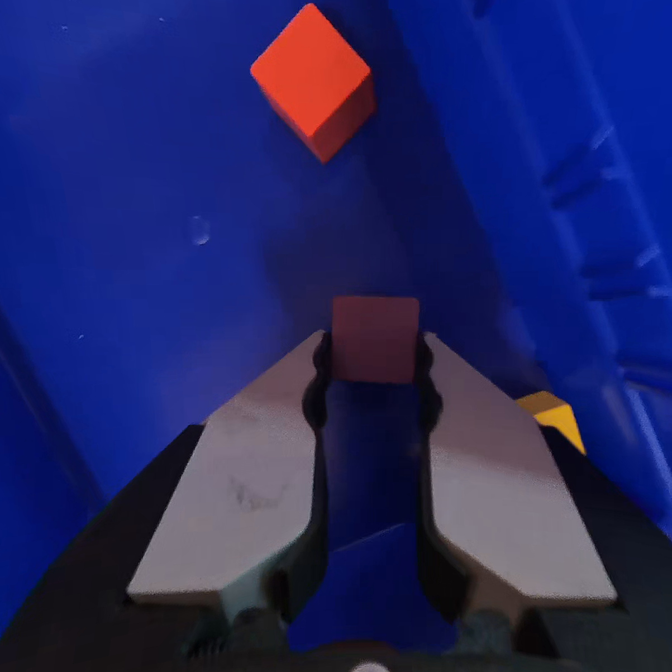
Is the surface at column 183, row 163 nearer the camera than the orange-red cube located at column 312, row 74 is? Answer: No
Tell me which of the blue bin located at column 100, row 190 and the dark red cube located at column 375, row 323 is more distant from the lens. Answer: The blue bin
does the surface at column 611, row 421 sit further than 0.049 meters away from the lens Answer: Yes
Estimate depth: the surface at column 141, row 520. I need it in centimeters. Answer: 7.4 centimeters
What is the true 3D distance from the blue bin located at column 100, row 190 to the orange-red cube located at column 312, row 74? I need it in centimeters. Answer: 9.0 centimeters
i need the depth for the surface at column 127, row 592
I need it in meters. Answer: 0.063 meters
